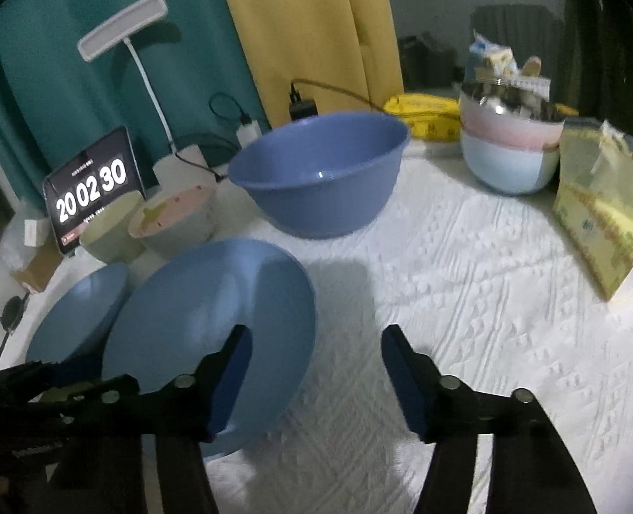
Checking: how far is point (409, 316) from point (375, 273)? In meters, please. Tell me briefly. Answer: Somewhere around 0.048 meters.
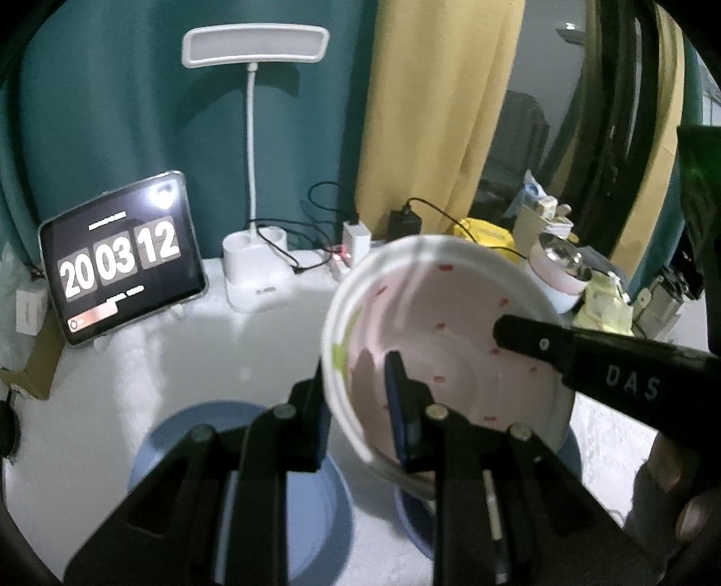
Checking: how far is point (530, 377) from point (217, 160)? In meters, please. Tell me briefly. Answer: Somewhere around 0.401 meters.
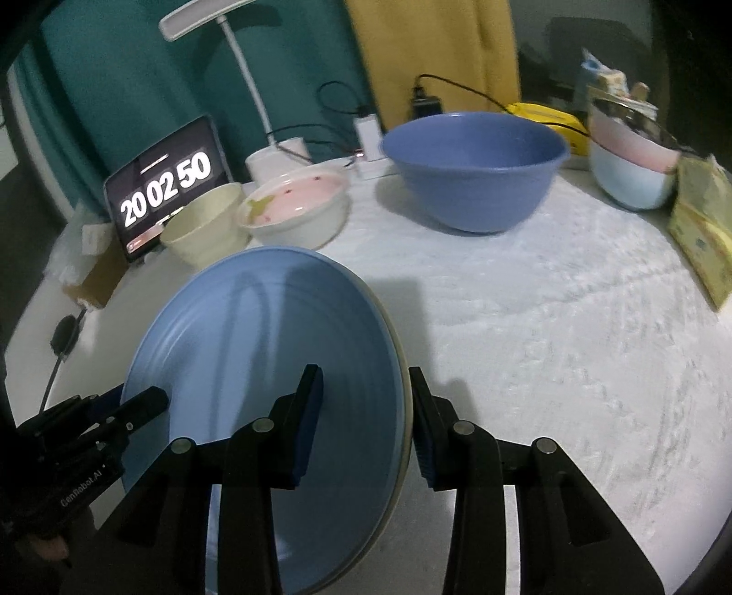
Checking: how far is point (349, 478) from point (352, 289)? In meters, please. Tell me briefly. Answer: Somewhere around 0.083 meters.
